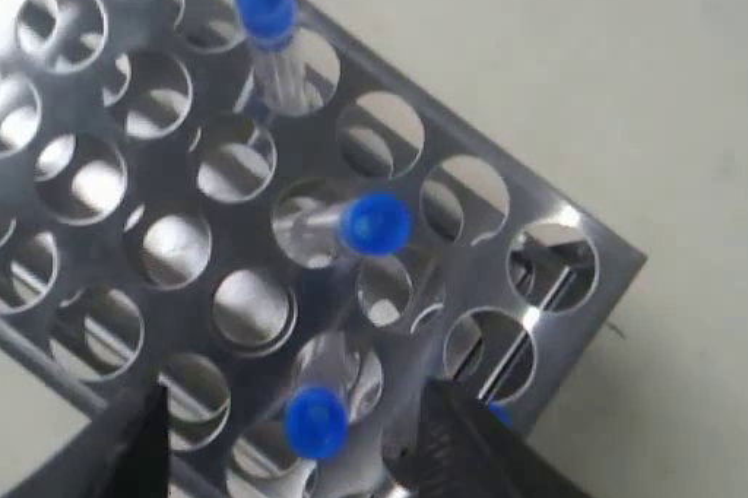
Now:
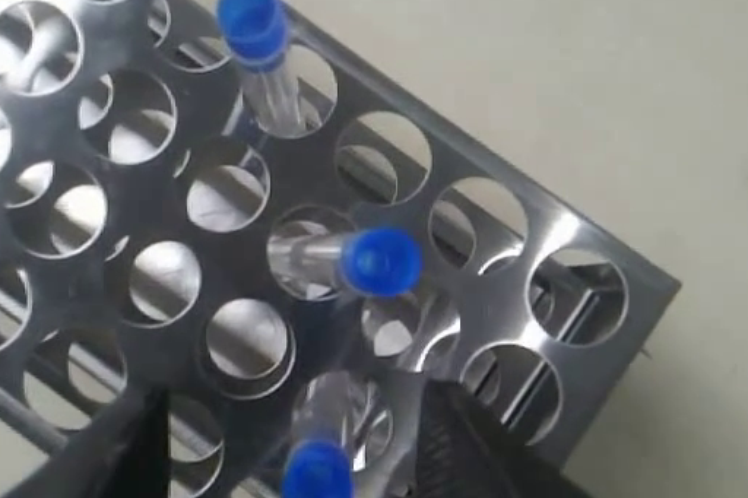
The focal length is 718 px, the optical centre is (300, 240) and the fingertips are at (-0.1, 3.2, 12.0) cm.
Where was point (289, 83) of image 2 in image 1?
[296, 64]
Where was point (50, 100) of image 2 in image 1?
[75, 76]
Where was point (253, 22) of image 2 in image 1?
[266, 3]
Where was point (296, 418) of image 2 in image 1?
[296, 375]
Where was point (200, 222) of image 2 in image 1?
[211, 194]
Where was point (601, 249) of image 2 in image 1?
[576, 224]
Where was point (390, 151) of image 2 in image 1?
[386, 133]
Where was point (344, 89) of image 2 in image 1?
[345, 70]
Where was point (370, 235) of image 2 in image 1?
[366, 201]
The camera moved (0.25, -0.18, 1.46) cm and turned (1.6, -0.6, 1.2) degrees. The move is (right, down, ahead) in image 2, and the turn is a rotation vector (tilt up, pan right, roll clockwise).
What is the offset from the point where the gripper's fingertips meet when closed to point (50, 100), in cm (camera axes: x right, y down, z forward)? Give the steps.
Same point in image 1: (75, 76)
Lens distortion: small
With the camera's turn undone = (75, 76) rotated by (-1.6, 0.6, -1.2) degrees = (81, 102)
Disparity in x = 81 - 50 = 31 px
Pixels from centre = 81 - 300 = -219 px
Depth = (focal length * move right - pixels from centre * move ahead) / disparity = (718 * 0.25 - (-219) * 1.46) / 31 = (179.5 - (-319.74)) / 31 = 499.24 / 31 = 16.1 cm
Right of the camera = (x - centre x) * depth / focal length = (50 - 300) * 16.1 / 718 = -5.6 cm
Down from the camera = (y - centre y) * depth / focal length = (100 - 240) * 16.1 / 718 = -3.1 cm
From the fingertips = (right, down, depth) - fingertips = (-5.6, -3.1, 16.1) - (-0.1, 3.2, 12.0) = (-5.5, -6.3, 4.1) cm
Would the fingertips close on that exact spot? no
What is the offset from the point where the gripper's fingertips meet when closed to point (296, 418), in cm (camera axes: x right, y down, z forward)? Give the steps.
Same point in image 1: (296, 375)
Lens distortion: small
With the camera's turn undone = (296, 375) rotated by (-1.6, 0.6, -1.2) degrees = (307, 396)
Disparity in y = 396 - 418 = -22 px
Pixels from centre = 396 - 240 = 156 px
Depth = (focal length * move down - pixels from centre * move ahead) / disparity = (718 * (-0.18) - 156 * 1.46) / (-22) = (-129.24 - 227.76) / (-22) = -357 / (-22) = 16.2 cm
Right of the camera = (x - centre x) * depth / focal length = (296 - 300) * 16.2 / 718 = -0.1 cm
Down from the camera = (y - centre y) * depth / focal length = (418 - 240) * 16.2 / 718 = 4.0 cm
From the fingertips = (right, down, depth) - fingertips = (-0.1, 4.0, 16.2) - (-0.1, 3.2, 12.0) = (0.0, 0.8, 4.2) cm
Would the fingertips close on that exact spot? no
